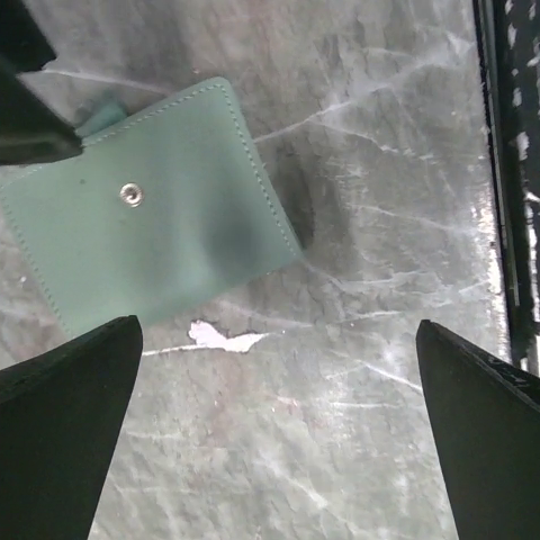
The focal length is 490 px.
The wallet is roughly 0.11 m across.
